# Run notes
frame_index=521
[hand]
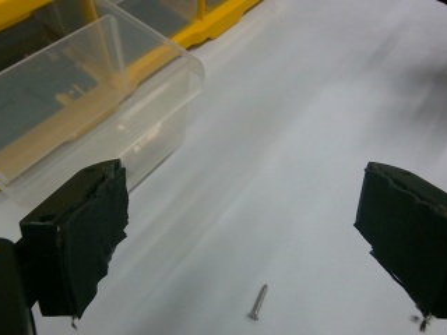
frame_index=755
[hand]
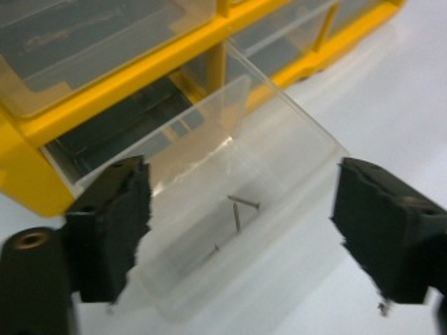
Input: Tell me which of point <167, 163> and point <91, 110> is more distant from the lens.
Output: point <167, 163>
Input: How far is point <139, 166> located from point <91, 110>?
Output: 7 cm
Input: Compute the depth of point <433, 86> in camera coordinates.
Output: 31 cm
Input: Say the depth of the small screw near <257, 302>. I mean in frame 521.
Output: 21 cm
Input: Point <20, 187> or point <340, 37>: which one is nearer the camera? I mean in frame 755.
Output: point <20, 187>
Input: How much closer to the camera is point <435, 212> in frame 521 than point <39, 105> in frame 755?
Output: 6 cm
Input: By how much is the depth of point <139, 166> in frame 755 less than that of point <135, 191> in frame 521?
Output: 14 cm
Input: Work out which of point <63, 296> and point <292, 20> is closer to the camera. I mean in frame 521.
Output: point <63, 296>
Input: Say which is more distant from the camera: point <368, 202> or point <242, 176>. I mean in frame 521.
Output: point <242, 176>
